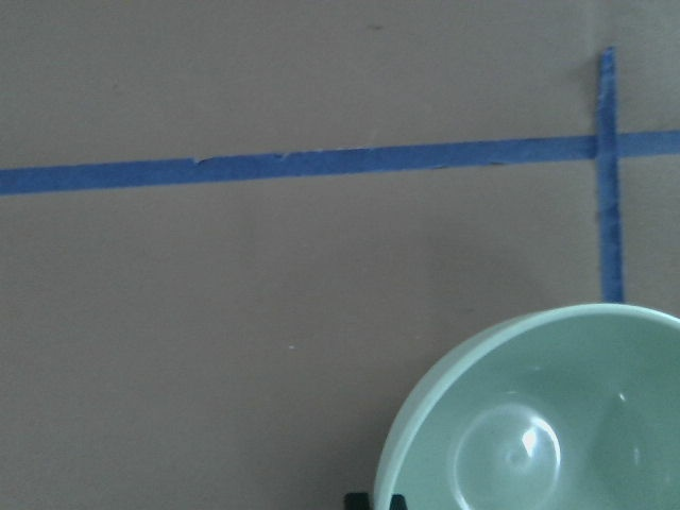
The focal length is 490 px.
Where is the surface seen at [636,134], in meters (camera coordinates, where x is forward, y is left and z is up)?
(0.207, -0.125, 0.052)

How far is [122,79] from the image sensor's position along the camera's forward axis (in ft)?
0.630

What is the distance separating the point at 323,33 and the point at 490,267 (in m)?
0.116

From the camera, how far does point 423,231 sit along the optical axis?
0.201 metres

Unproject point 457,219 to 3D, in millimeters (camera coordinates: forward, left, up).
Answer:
(202, -48, 16)

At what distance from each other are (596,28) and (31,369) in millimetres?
266

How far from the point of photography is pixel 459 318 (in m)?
0.203

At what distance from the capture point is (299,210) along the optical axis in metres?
0.198

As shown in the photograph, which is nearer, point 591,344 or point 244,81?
point 591,344

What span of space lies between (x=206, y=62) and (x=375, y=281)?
10.9 centimetres

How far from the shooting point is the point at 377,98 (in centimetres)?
19.9

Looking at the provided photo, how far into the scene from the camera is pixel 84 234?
19.2 centimetres

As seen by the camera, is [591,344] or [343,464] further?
[343,464]

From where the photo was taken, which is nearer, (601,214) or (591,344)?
(591,344)

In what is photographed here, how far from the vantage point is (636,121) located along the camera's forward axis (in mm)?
207

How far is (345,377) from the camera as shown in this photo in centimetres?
20.0

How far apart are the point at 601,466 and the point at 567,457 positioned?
0.040 ft

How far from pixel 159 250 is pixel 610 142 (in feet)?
0.622

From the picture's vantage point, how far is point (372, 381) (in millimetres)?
201

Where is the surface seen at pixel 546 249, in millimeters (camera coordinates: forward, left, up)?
(205, -86, 4)

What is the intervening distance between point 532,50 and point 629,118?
0.050 metres
